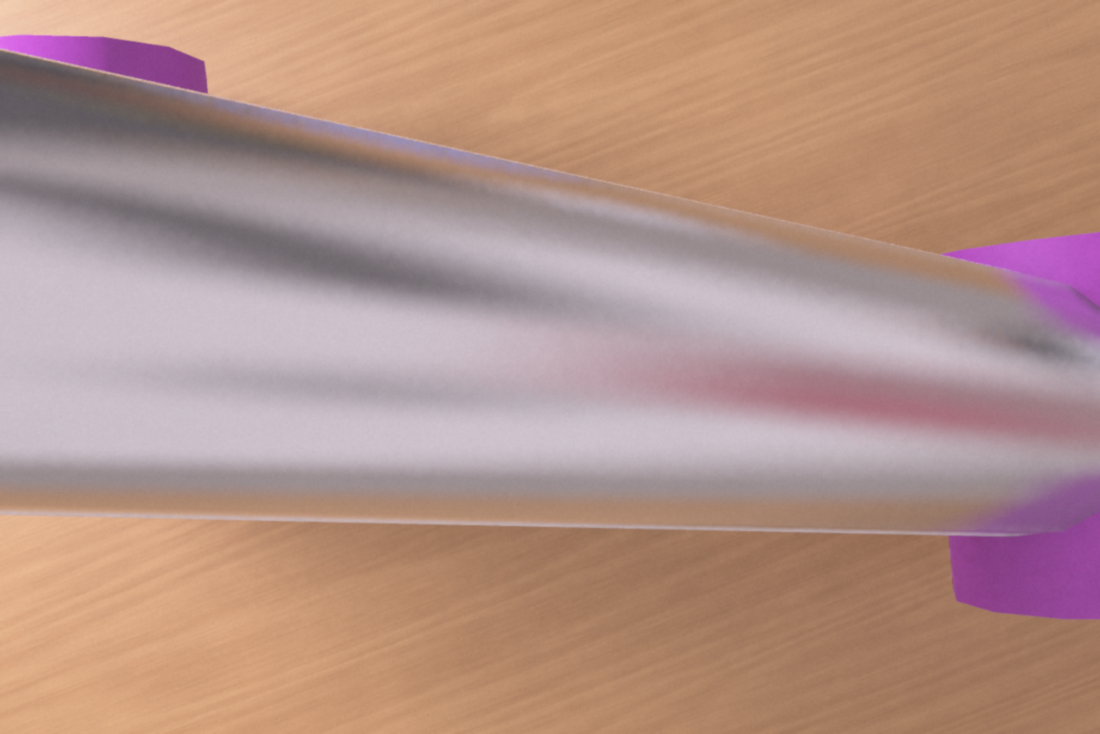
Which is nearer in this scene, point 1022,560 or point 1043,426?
point 1043,426

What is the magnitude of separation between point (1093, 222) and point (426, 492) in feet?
1.107

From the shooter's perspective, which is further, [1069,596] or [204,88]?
[204,88]

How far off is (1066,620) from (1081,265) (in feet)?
0.603

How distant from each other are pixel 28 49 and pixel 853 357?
0.722ft

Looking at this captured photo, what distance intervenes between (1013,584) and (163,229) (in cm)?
25.9

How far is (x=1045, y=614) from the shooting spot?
13.96 inches

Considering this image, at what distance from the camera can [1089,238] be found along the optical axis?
345mm

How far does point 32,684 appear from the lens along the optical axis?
0.481 meters

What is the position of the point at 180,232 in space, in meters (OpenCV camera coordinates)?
(-0.050, -0.018, 0.187)

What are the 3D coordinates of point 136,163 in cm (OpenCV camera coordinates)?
(-5.7, -2.8, 18.7)

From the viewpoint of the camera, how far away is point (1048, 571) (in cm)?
35.3

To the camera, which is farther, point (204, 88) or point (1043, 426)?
point (204, 88)

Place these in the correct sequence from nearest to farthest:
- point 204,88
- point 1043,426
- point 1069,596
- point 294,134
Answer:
1. point 294,134
2. point 1043,426
3. point 1069,596
4. point 204,88

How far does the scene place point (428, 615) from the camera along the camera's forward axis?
481mm

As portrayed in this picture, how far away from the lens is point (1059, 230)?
0.481 m

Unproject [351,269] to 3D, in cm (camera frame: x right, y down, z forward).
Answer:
(-2.9, -1.4, 20.3)

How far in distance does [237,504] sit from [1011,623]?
1.142 feet

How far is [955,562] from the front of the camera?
38.5 centimetres

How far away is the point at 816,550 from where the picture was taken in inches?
18.95

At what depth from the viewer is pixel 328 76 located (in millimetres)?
482

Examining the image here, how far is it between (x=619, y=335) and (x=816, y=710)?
289mm

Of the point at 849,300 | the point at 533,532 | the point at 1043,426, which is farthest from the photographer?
the point at 533,532
